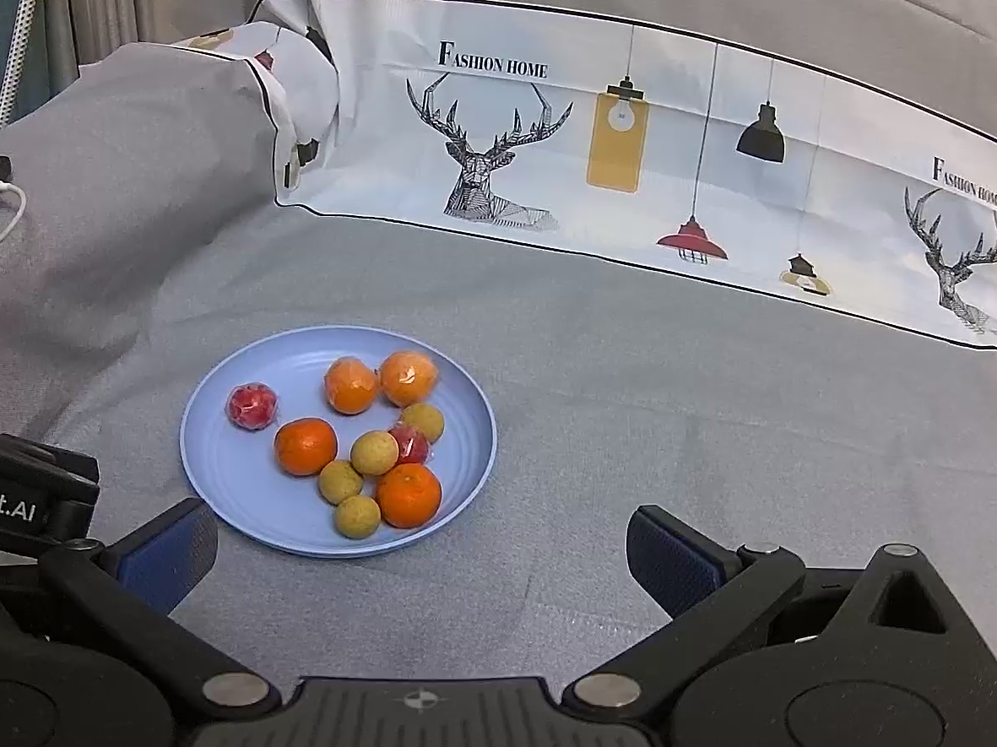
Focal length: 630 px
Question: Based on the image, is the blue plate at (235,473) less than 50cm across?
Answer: Yes.

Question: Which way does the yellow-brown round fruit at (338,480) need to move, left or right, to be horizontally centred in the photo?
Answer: Right.

